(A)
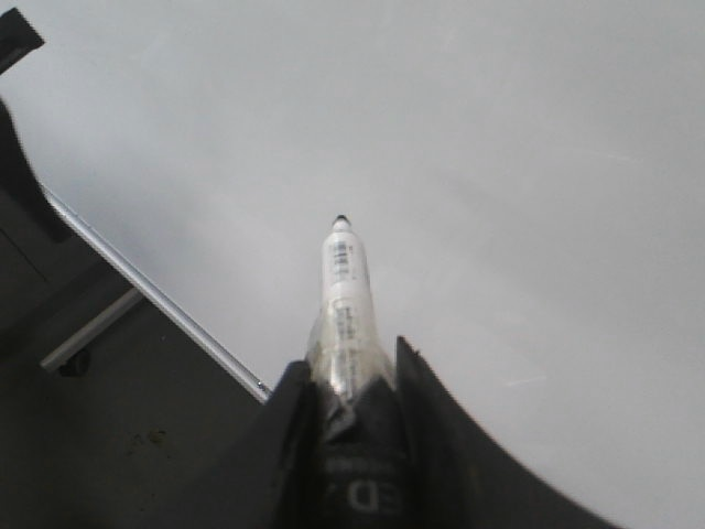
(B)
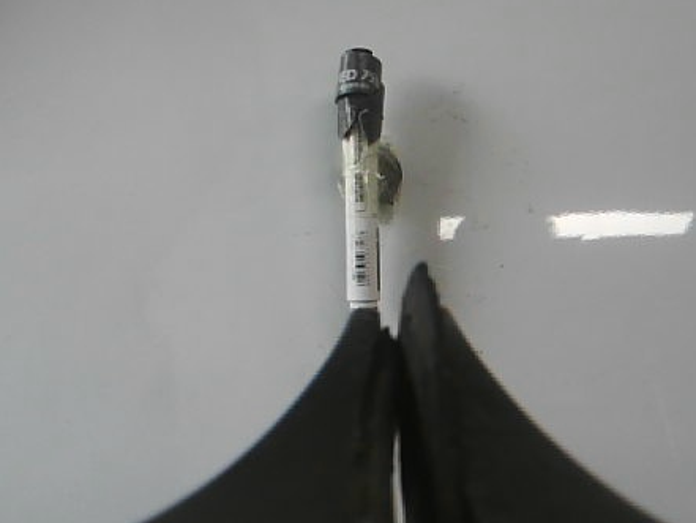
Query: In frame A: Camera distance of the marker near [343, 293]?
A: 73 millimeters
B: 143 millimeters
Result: B
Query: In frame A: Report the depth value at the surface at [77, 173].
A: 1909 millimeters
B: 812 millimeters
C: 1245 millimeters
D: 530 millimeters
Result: D
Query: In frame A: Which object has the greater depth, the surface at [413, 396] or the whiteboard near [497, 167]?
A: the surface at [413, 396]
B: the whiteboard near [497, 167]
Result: B
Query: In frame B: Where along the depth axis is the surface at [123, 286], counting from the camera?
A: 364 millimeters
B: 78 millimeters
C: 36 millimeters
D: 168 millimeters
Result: A
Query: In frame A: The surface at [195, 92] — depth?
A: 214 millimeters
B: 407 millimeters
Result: B
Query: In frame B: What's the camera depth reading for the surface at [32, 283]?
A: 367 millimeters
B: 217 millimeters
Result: A
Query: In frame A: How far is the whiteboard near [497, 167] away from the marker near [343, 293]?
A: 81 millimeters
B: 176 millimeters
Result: B
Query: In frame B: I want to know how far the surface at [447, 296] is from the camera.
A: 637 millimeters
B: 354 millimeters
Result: B
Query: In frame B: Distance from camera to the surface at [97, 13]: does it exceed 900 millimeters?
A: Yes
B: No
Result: B
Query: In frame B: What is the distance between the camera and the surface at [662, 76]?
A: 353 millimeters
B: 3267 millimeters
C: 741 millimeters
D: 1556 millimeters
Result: A
